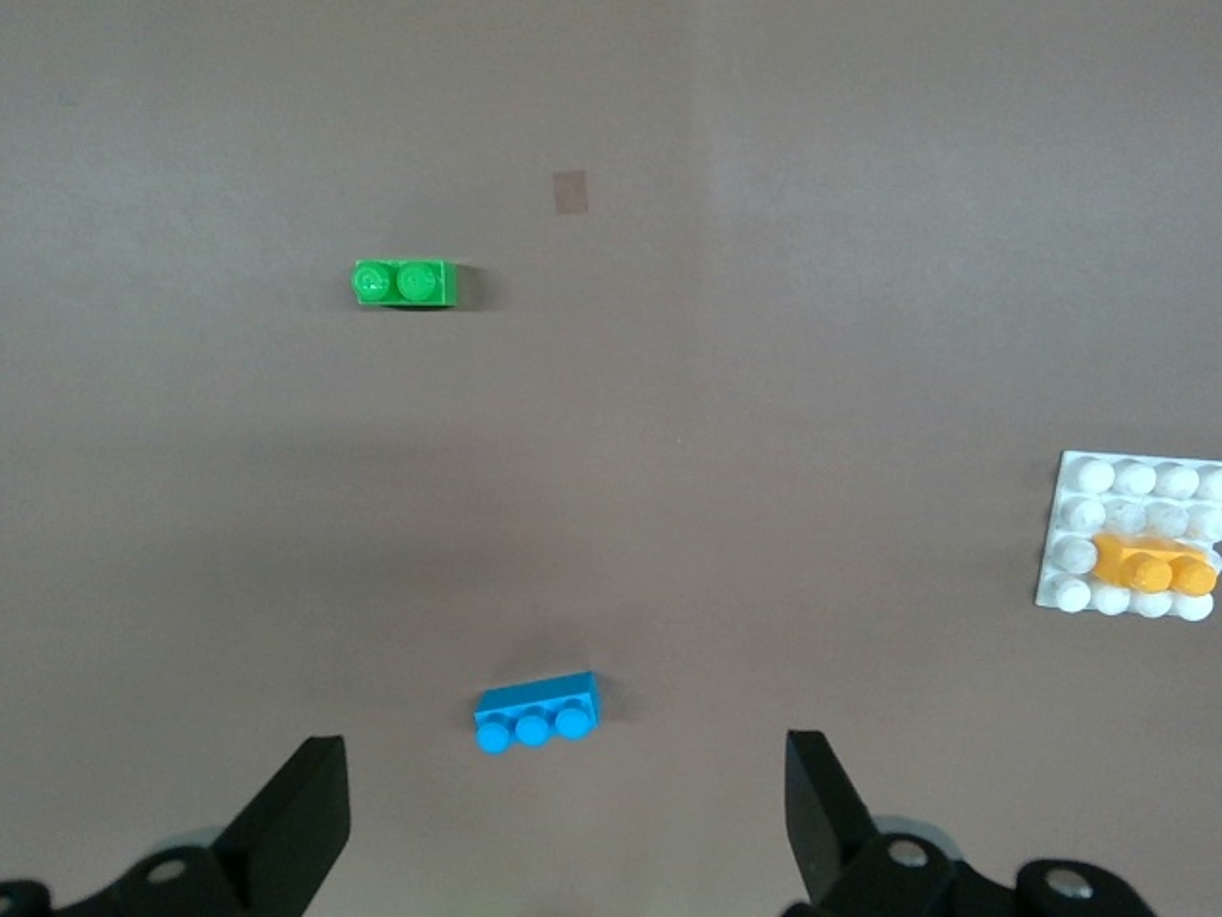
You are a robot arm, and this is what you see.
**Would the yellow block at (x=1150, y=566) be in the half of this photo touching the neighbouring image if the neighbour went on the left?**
No

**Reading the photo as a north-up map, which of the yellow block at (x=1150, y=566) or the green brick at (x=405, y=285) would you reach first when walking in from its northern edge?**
The green brick

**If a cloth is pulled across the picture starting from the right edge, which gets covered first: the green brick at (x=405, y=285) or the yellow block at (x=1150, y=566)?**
The yellow block

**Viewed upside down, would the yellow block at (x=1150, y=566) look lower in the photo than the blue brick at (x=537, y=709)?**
Yes

